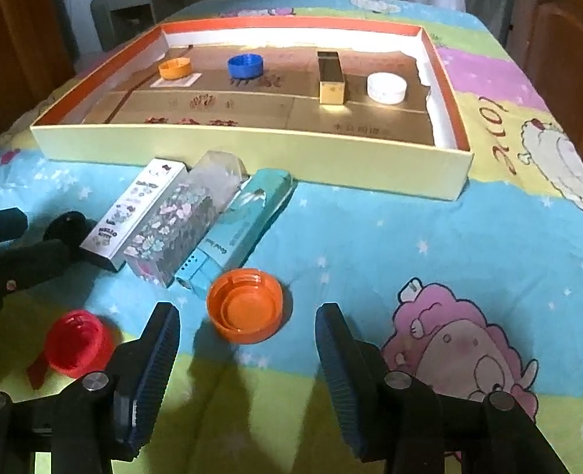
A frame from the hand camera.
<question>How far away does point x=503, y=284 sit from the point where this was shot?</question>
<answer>approximately 6.0 inches</answer>
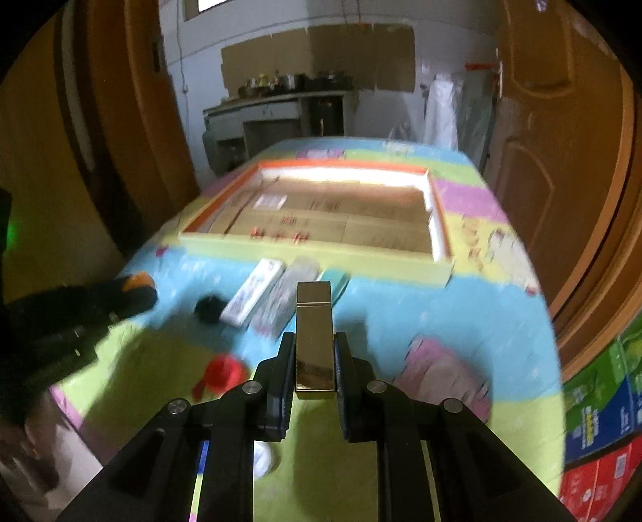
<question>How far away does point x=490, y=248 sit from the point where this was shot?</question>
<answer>approximately 9.7 inches</answer>
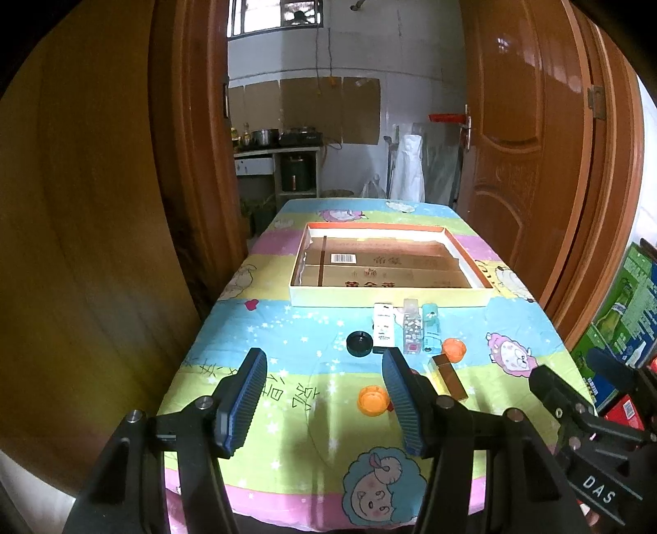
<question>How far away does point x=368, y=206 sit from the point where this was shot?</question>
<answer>approximately 27.7 inches</answer>
